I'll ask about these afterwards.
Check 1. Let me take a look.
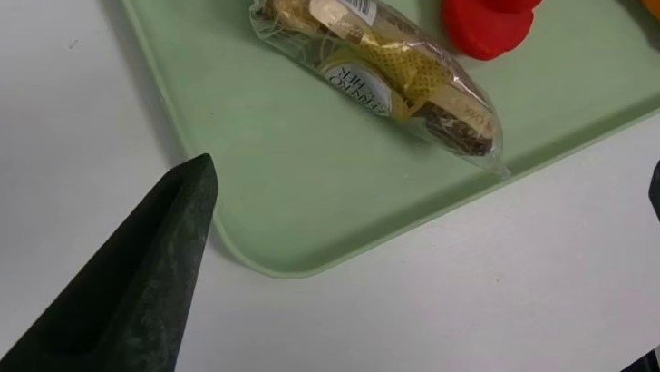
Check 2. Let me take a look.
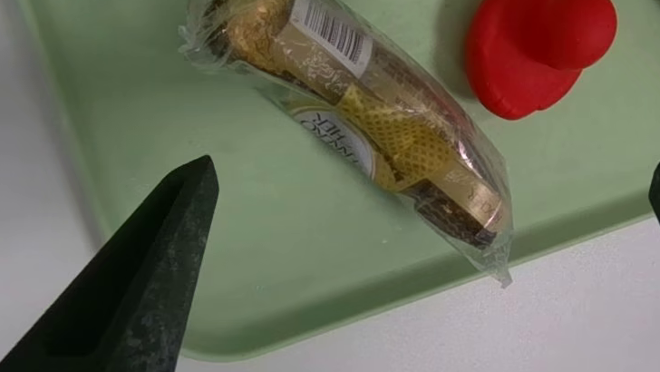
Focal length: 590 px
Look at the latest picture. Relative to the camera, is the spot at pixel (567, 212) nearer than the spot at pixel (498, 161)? no
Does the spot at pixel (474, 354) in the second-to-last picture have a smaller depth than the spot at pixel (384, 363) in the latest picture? no
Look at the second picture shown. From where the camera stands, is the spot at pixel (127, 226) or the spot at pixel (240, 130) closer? the spot at pixel (127, 226)
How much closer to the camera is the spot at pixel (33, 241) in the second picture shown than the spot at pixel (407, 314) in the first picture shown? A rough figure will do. 9 cm
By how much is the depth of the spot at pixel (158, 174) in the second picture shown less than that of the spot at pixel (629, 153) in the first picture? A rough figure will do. 12 cm
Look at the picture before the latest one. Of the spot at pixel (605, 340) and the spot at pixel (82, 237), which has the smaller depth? the spot at pixel (82, 237)
